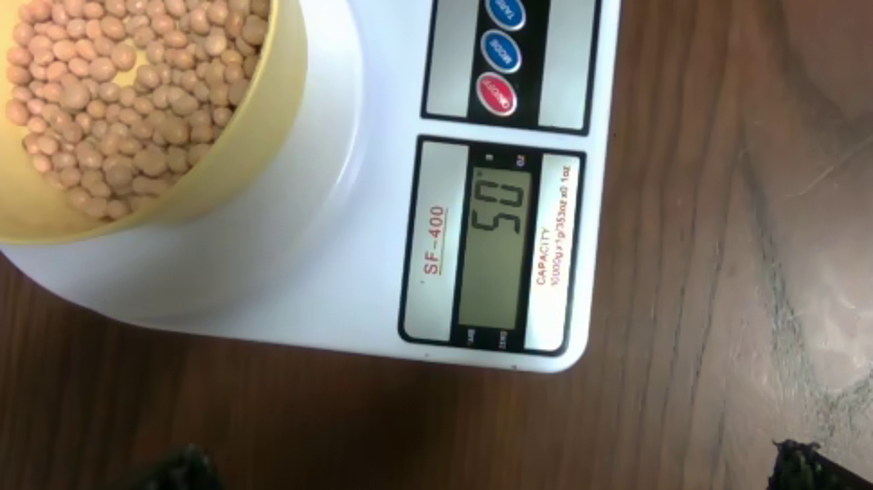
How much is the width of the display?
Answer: Looks like 0.8 inches.
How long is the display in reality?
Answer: It measures roughly 2.1 inches.
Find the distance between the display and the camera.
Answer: Close to 7.7 inches.
